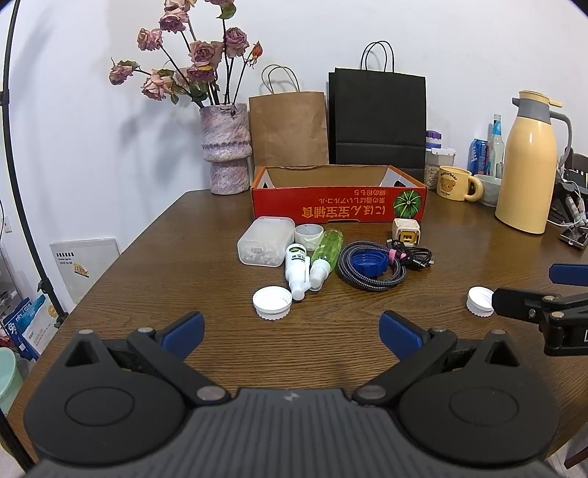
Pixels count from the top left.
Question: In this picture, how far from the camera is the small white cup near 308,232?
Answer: Its depth is about 17.3 in.

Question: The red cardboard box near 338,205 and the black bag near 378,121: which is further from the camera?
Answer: The black bag sits farther back.

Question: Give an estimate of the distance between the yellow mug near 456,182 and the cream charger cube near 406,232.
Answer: Roughly 14.1 in in a straight line.

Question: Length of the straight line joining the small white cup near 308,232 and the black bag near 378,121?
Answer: The distance is about 15.9 in.

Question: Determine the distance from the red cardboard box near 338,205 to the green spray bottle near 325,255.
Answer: My estimate is 6.6 in.

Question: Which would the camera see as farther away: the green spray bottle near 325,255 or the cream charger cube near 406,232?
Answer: The cream charger cube sits farther back.

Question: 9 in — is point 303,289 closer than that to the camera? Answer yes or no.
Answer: No

